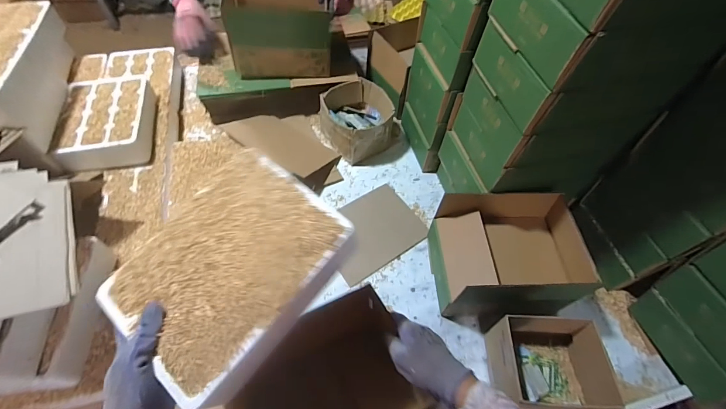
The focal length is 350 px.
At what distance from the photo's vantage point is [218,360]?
0.345 m

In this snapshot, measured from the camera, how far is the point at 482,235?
2.254ft

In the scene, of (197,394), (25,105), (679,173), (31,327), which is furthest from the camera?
(25,105)

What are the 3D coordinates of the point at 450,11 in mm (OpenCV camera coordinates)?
(169, -372, 674)

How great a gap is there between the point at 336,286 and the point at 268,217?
1.257 ft

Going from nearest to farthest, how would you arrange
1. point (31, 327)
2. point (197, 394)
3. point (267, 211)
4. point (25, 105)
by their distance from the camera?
point (197, 394), point (267, 211), point (31, 327), point (25, 105)

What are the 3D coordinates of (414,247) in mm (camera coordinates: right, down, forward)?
(121, 101, 823)

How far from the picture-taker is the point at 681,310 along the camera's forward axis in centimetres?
61.7

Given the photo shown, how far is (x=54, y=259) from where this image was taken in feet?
1.505

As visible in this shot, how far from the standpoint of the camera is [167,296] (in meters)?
0.377

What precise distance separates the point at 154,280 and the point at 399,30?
985mm

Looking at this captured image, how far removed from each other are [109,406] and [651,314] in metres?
0.871

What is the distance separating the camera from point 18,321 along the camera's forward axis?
49.5 centimetres

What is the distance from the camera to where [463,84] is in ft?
2.340

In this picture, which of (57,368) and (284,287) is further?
(57,368)

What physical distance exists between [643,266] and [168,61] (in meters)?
1.321

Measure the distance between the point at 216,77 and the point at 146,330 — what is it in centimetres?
77.1

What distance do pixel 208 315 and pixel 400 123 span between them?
0.824m

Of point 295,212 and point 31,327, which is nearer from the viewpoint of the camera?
point 295,212

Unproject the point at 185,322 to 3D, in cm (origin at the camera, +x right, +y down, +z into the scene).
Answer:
(-18.4, 12.2, 36.2)

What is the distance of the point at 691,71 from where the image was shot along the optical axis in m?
0.535

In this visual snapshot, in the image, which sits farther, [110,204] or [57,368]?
[110,204]

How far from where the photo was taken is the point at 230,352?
1.138 ft
